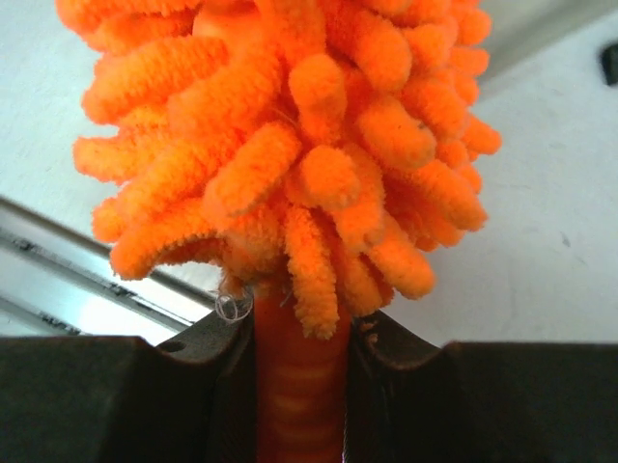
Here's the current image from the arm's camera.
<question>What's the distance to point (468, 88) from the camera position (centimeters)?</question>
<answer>Close to 8.5 centimeters.</answer>
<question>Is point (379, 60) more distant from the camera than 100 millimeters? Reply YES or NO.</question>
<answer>NO.</answer>
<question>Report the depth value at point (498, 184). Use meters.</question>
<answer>The depth is 0.190 meters.</answer>
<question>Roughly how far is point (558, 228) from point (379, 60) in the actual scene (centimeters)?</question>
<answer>About 16.8 centimeters.</answer>
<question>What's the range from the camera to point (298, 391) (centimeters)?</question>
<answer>It's 9.1 centimeters away.</answer>
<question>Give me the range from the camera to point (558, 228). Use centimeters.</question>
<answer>It's roughly 18.8 centimeters from the lens.</answer>
